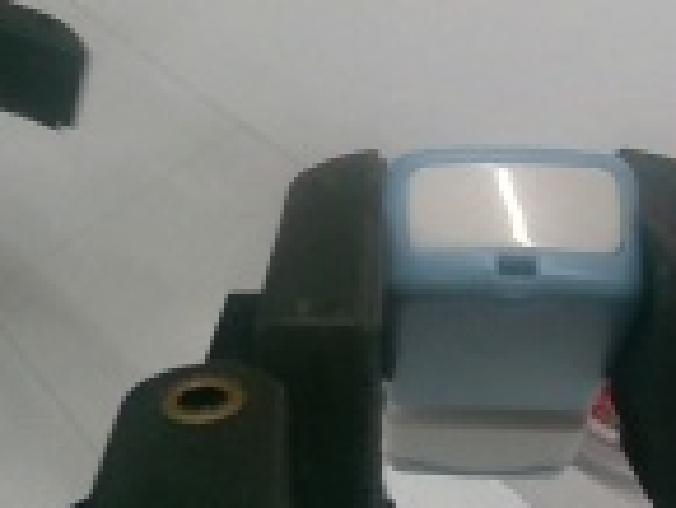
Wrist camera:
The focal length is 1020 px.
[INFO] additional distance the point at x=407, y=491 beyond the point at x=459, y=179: 5in
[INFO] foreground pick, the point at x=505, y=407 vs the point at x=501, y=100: the point at x=505, y=407
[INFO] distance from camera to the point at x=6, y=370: 11in
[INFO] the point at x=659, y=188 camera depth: 4in
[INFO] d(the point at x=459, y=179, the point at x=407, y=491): 5in
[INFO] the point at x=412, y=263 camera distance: 3in
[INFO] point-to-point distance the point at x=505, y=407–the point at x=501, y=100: 8in
